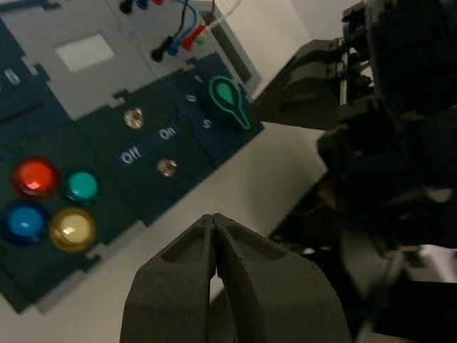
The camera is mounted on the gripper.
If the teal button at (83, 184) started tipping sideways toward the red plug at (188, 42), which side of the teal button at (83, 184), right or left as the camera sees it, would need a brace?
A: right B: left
A: right
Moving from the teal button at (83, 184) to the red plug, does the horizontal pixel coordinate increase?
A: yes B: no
A: yes
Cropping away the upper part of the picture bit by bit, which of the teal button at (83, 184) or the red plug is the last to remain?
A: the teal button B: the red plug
A: the teal button
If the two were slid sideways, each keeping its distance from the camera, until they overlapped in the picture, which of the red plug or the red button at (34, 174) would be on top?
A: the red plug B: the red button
B: the red button
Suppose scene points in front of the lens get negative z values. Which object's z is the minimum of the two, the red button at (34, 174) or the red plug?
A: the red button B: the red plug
B: the red plug
